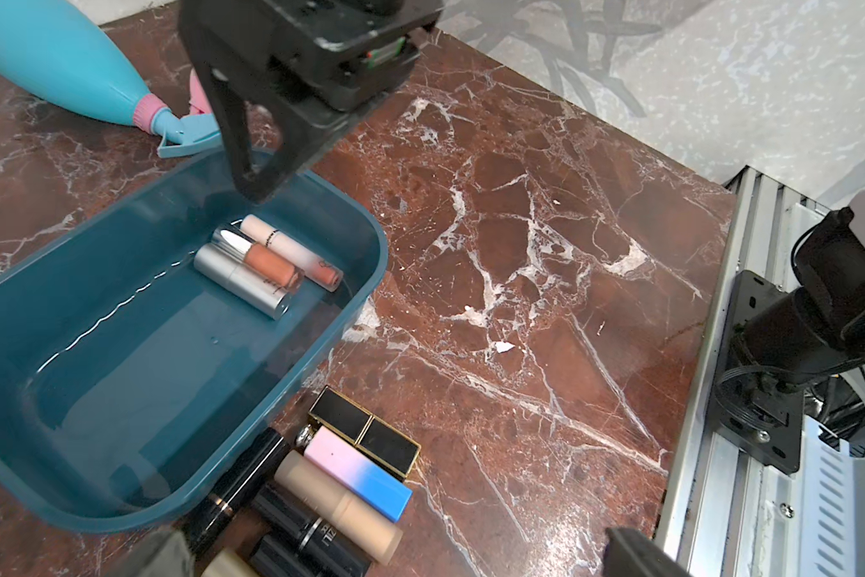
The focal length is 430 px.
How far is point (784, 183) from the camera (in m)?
0.576
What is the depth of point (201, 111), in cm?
42.2
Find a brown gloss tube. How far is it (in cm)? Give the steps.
Location: (367, 528)
Opposite edges: (281, 462), (395, 549)
Span in the image = sqrt((395 - 281)**2 + (549 - 462)**2) = 143 px
Actual span ~ 8.3 cm
Depth = focal length * actual span / span in the image = 430 * 8.3 / 143 = 25.0 cm
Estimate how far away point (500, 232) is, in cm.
43.3
